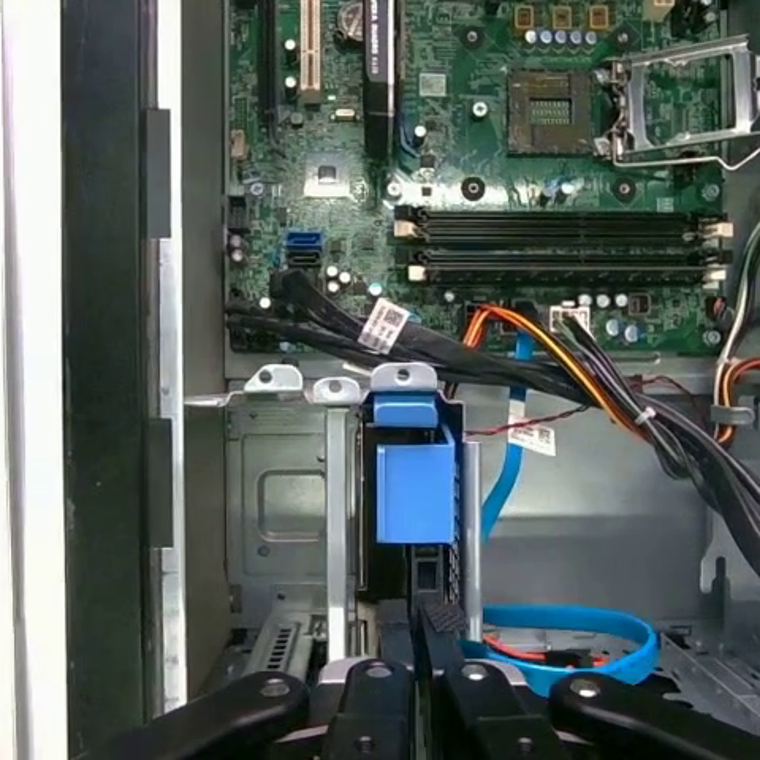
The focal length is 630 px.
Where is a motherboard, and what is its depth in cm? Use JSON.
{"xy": [421, 165], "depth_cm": 30.6}
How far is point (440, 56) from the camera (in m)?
0.307
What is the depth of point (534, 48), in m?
0.306
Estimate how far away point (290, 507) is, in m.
0.319
